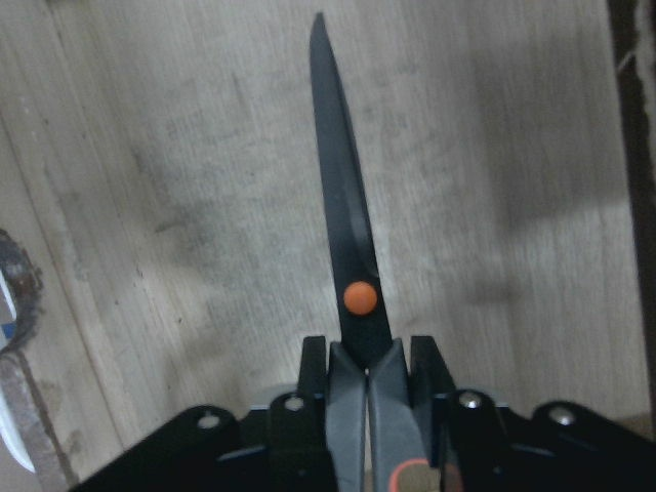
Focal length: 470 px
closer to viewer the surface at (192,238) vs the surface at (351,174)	surface at (351,174)
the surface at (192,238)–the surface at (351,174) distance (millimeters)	101
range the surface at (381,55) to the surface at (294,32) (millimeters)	38
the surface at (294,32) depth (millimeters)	199
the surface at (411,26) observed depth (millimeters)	199
